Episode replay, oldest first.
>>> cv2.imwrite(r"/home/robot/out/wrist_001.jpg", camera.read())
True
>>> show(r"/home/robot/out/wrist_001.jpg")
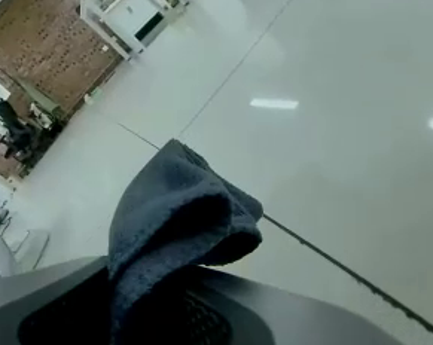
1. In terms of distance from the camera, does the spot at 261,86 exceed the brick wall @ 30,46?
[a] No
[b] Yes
a
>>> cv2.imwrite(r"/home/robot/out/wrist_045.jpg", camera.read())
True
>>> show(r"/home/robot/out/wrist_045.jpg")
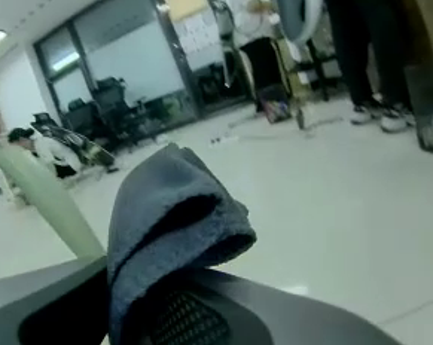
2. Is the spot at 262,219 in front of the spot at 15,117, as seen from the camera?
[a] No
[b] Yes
b
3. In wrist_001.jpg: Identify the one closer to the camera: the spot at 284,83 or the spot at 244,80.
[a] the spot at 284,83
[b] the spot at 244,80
a
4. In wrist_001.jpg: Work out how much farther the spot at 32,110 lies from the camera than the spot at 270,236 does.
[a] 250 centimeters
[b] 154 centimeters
a
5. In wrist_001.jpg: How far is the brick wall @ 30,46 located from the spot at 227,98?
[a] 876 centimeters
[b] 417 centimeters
b
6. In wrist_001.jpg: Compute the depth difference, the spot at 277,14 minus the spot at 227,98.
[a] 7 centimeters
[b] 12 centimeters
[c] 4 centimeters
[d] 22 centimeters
a
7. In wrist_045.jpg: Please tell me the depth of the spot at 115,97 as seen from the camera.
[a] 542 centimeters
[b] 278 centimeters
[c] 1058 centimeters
b
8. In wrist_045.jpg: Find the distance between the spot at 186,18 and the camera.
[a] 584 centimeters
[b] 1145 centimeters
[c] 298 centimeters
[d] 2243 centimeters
c
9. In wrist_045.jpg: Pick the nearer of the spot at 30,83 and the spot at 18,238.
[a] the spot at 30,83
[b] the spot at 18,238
b
